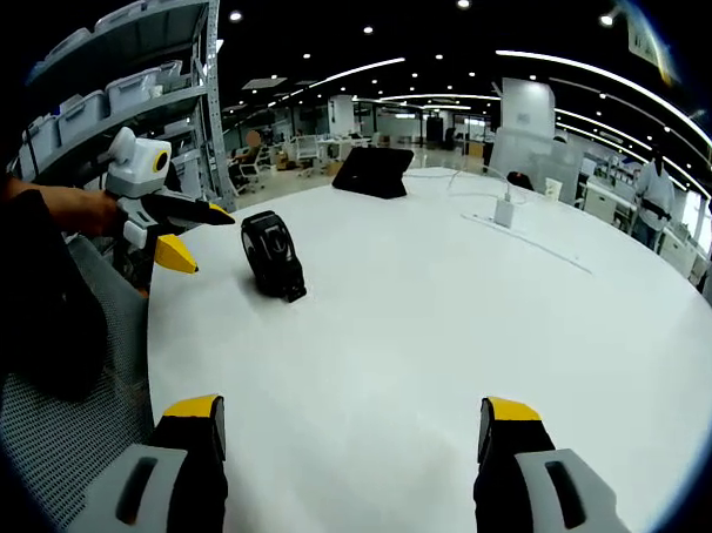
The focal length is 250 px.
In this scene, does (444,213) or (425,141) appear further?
(425,141)

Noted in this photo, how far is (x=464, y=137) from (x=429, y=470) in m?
5.79

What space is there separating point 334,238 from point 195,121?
56.35 inches

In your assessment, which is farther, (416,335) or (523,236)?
(523,236)

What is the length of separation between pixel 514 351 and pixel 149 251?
0.34 m

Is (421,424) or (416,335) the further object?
(416,335)

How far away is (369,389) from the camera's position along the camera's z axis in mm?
173

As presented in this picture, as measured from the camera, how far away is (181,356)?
0.643 feet

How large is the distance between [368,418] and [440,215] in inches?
16.68

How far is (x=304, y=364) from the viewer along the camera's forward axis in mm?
194

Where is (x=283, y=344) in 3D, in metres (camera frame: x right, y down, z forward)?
(-0.067, 0.072, 0.215)

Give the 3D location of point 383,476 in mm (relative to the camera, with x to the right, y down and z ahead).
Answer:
(18, 130, 113)

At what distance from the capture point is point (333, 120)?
4.98 meters

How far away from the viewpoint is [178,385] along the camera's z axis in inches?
6.52

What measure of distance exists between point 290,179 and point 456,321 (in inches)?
169.52

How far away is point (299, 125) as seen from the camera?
5030 mm

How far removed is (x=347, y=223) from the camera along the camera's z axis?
17.79 inches

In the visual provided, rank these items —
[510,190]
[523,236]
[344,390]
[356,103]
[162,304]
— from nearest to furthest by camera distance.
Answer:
[344,390], [162,304], [523,236], [510,190], [356,103]

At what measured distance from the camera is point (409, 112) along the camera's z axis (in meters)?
4.96

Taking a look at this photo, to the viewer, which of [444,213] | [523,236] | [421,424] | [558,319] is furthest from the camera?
[444,213]

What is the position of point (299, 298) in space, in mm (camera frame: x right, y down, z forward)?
(-64, 36, 271)

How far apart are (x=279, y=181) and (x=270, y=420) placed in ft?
14.29

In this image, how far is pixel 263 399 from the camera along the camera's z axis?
0.16 metres
